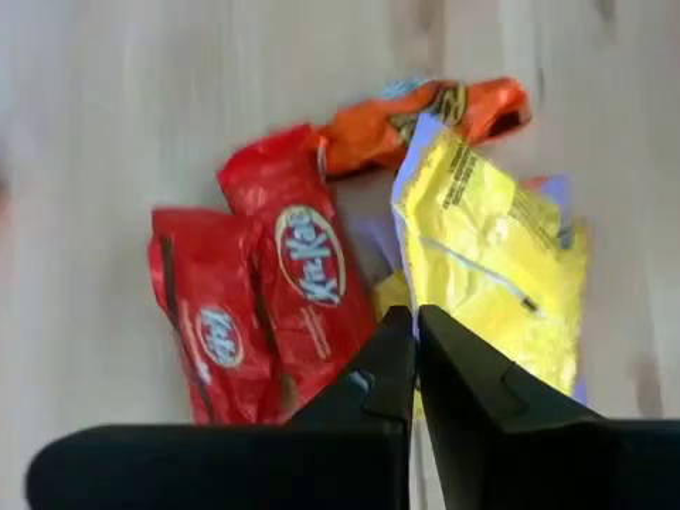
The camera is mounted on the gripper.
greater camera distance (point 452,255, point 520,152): point 520,152
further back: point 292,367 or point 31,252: point 31,252
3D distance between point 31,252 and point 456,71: 0.158 metres
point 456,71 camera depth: 0.162 metres
